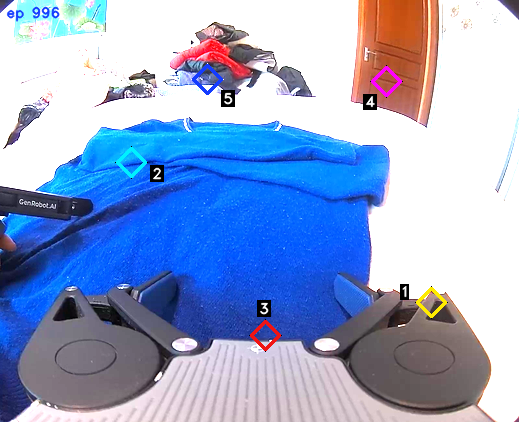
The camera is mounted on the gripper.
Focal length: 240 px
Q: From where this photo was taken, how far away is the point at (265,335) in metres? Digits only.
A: 0.112
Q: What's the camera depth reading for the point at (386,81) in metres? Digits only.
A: 1.870
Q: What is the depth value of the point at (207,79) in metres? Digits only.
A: 1.661
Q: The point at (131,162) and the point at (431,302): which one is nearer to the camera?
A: point at (431,302)
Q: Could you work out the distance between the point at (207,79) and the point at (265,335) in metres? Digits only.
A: 1.969
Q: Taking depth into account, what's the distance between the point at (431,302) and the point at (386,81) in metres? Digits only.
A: 2.578
